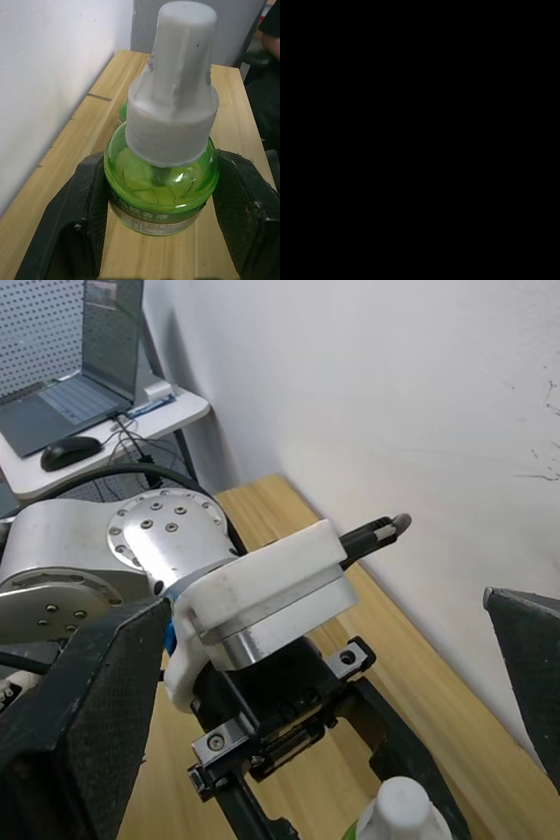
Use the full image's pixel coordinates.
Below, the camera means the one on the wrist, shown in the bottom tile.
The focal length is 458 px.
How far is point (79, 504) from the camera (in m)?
0.217
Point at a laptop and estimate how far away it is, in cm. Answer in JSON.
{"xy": [71, 397], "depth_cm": 94.2}
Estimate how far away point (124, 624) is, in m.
0.081
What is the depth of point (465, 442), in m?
0.270
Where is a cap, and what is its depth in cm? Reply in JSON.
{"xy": [397, 818], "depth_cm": 10.7}
